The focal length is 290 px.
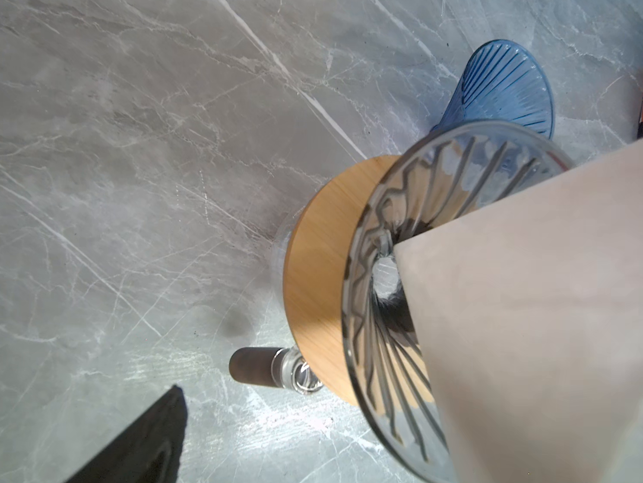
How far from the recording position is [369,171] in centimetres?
14.1

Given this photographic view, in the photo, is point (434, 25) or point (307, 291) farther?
point (434, 25)

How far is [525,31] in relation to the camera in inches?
13.10

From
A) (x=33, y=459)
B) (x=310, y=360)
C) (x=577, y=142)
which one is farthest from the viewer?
(x=577, y=142)

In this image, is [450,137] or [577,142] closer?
[450,137]

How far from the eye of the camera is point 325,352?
133 millimetres

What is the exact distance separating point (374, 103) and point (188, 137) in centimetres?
17.0

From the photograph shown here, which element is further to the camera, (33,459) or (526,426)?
(33,459)

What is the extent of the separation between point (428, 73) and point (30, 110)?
0.334 m

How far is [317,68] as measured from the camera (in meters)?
0.261

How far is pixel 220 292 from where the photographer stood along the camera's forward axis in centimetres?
23.7

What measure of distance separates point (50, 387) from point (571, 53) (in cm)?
60.8

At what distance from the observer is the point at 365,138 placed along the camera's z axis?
27.4 cm

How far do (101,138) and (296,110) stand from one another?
0.493 ft

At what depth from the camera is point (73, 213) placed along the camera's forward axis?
0.687 ft

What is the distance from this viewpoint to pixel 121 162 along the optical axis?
0.218 metres

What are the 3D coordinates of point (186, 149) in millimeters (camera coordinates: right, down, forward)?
(-107, -68, 231)

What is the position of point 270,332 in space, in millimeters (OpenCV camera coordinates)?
(-43, 72, 248)

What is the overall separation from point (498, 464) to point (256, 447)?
8.94 inches

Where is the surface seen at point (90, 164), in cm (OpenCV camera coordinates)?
(-16.8, -5.3, 21.3)

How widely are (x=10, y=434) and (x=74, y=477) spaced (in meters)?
0.223

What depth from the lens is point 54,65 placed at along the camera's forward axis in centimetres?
20.7

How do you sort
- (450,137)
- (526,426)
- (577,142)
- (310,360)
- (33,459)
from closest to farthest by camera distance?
(526,426) → (450,137) → (310,360) → (33,459) → (577,142)
